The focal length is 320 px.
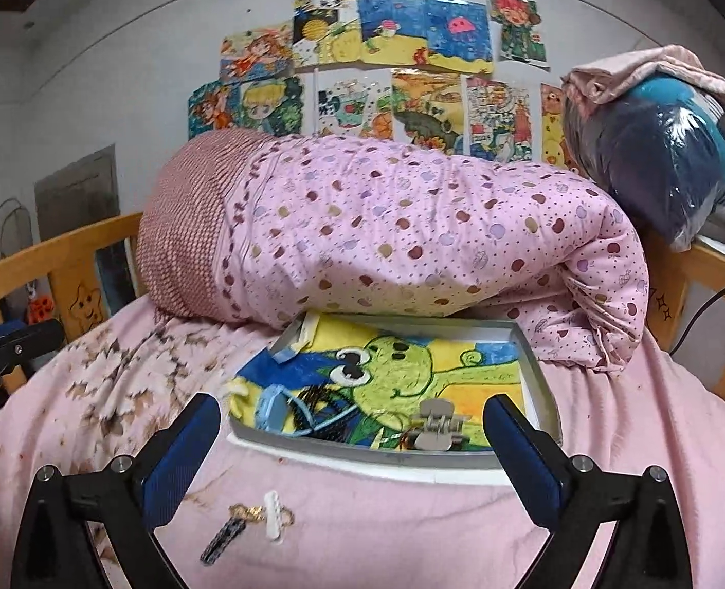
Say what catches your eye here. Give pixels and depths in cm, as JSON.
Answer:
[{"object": "shallow white tray", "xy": [536, 385], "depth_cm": 34.1}, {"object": "white clip", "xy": [273, 516], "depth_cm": 21.8}, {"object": "rolled pink dotted quilt", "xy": [408, 235], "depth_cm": 40.7}, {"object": "light blue clip", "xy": [270, 405], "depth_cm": 30.5}, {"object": "dark patterned hair clip", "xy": [221, 541], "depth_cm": 18.3}]

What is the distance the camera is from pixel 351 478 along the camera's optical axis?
0.264 metres

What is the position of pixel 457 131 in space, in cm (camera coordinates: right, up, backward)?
(34.9, 59.5, -101.0)

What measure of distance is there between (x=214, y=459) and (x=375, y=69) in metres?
1.211

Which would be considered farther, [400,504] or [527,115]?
[527,115]

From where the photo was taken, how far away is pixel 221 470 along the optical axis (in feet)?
0.859

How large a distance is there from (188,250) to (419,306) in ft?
1.256

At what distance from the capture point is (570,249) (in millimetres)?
364

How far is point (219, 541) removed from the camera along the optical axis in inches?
7.18

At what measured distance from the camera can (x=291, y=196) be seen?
493mm

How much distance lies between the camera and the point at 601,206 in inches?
12.81

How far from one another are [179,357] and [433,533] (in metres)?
0.441

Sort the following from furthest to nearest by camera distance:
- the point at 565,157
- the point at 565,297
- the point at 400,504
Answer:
the point at 565,157 > the point at 565,297 > the point at 400,504

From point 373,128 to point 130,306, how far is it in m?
0.949

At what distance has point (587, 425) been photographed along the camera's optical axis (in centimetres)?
28.0

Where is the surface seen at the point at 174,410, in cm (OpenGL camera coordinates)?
(-23.8, -14.6, -33.0)

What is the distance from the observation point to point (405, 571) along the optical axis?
0.558 feet

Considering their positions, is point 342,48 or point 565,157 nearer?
point 342,48
